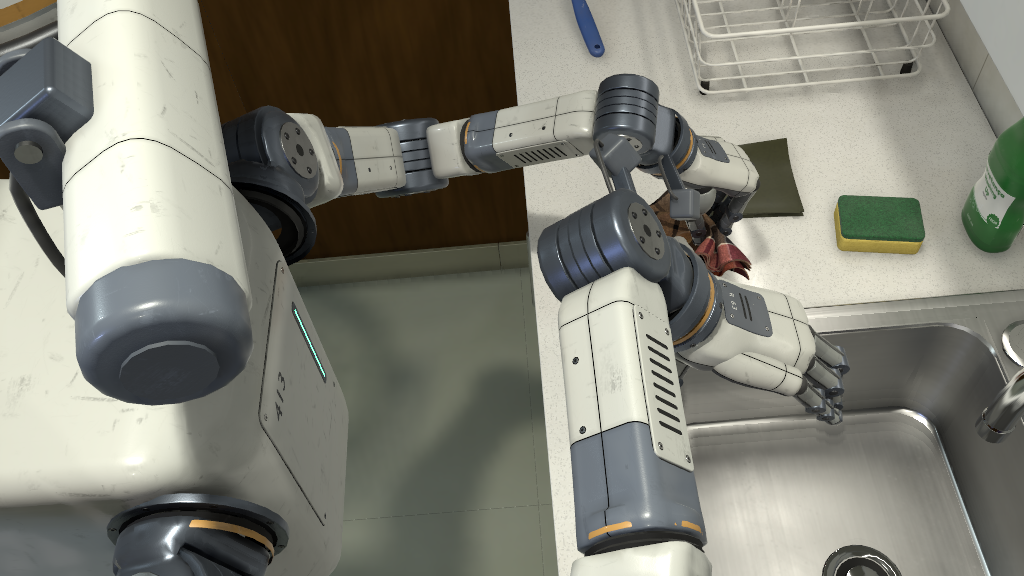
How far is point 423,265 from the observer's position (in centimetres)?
225.5

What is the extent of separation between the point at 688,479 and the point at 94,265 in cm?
29.0

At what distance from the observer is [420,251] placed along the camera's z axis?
221.7 cm

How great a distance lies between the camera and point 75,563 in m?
0.596

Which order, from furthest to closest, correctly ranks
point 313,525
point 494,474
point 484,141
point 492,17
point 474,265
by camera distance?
point 474,265 → point 494,474 → point 492,17 → point 484,141 → point 313,525

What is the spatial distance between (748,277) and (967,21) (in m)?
0.572

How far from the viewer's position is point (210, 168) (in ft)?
1.491

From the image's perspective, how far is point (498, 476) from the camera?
1.964 m

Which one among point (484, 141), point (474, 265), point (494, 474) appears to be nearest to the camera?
point (484, 141)

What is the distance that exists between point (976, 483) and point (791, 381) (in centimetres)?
61.8

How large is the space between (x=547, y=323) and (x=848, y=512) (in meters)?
0.425

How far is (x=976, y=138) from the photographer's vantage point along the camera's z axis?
121.5cm

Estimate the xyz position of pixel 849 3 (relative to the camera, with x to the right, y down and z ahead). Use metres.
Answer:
(0.497, -0.419, 1.364)

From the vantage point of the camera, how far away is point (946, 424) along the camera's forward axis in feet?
3.727

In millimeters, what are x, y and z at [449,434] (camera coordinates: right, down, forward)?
(-137, 321, 2031)

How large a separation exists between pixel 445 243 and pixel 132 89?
1.765 meters

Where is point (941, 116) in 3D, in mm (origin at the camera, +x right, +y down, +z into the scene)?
(576, -230, 1242)

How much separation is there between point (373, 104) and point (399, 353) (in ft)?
1.996

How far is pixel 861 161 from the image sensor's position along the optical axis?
120.5 cm

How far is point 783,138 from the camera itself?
3.977 feet

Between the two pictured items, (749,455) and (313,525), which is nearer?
(313,525)

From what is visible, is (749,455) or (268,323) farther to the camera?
(749,455)
